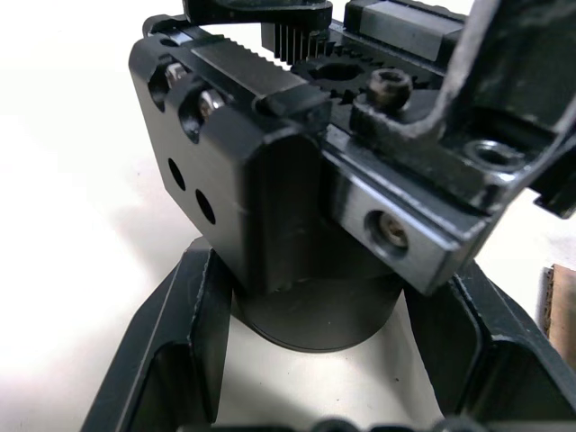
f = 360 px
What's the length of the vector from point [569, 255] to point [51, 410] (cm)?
15.6 cm.

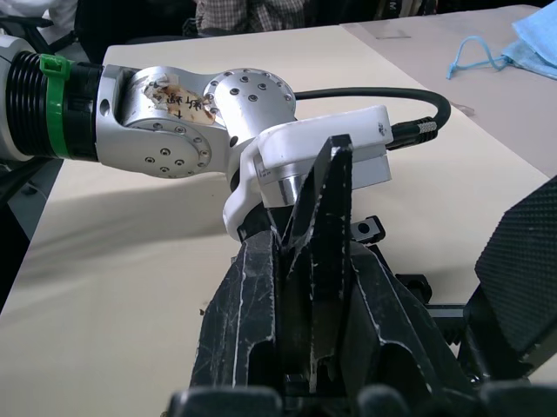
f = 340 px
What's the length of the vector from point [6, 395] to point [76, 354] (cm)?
3.0 cm.

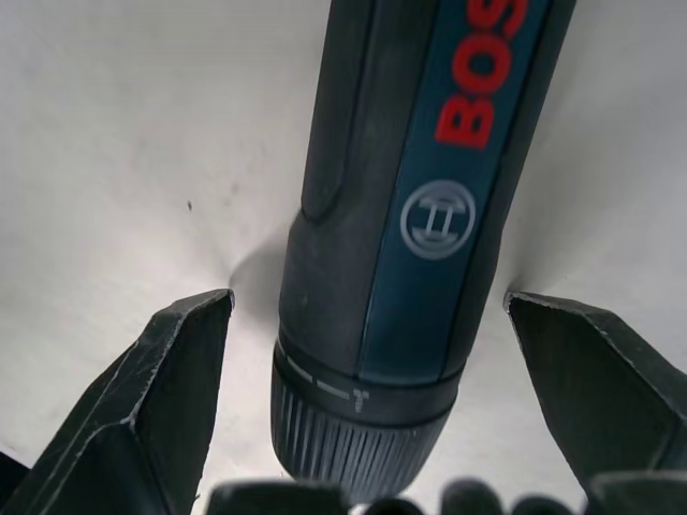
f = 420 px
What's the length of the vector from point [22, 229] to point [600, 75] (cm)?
13.3 cm.

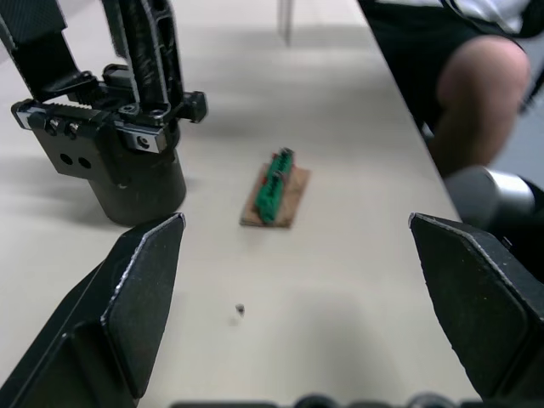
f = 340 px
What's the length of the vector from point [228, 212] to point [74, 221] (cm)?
8.6 cm.

